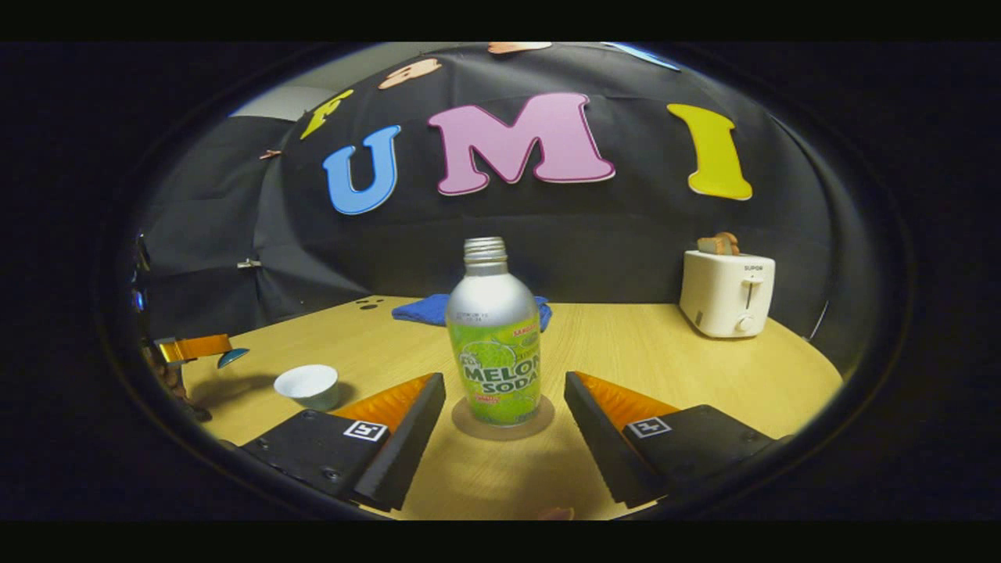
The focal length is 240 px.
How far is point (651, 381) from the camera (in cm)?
21.1
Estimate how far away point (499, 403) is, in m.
0.16
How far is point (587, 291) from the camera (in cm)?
49.8
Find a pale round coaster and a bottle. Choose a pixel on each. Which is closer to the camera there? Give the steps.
Pale round coaster: pixel (478, 428), depth: about 17.7 cm
Bottle: pixel (491, 310), depth: about 13.9 cm
Depths: 13.9 < 17.7
Answer: bottle
